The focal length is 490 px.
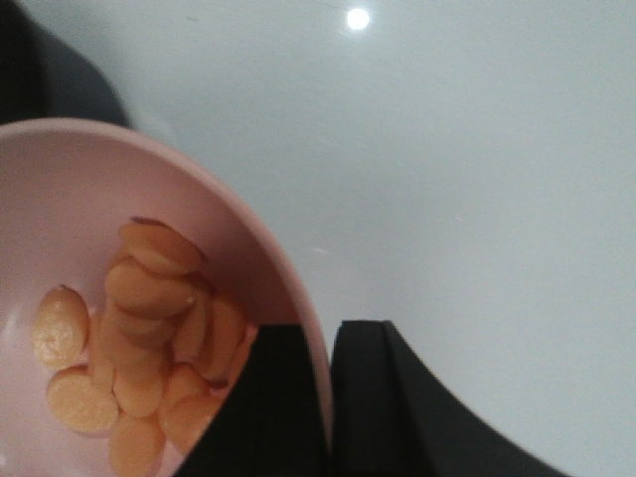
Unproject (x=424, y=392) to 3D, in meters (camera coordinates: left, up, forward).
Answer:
(-0.019, -0.028, 0.085)

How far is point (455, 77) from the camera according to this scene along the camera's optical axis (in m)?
0.30

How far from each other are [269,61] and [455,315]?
0.20 m

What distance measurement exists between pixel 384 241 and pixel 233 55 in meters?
0.16

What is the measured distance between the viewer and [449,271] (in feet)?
0.94

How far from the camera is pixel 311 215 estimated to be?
30.3cm

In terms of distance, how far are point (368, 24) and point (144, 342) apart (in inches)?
9.64

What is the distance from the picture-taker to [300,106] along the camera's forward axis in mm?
312

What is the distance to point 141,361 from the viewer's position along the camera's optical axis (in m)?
0.15

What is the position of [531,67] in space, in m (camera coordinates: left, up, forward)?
(-0.130, 0.096, 0.296)

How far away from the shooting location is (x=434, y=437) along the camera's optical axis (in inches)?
2.87

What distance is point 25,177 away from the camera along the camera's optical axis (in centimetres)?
13.5

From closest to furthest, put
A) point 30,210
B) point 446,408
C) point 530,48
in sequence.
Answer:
1. point 446,408
2. point 30,210
3. point 530,48

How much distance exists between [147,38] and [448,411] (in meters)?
0.32

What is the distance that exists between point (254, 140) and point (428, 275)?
0.451 feet

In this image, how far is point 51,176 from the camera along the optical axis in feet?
0.45

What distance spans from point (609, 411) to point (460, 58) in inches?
8.61

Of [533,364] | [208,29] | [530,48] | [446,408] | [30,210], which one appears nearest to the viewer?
[446,408]

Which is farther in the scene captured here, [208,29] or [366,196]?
[208,29]

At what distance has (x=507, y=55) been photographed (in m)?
0.30

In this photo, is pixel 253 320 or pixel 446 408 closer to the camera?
pixel 446 408

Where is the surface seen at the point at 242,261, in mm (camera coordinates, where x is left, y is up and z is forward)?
(21, -10, 143)

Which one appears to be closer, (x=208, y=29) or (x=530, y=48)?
(x=530, y=48)
